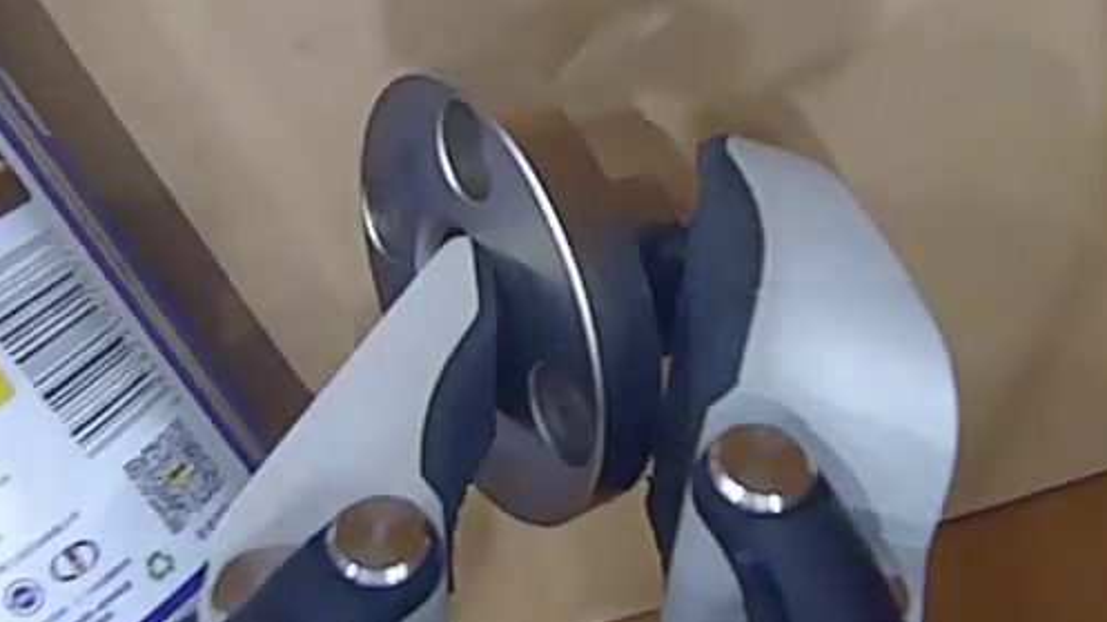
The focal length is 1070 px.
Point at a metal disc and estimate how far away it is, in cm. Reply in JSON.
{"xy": [582, 366], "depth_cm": 11.6}
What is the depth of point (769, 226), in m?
0.102
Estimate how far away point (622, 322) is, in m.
0.117
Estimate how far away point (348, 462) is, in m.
0.097
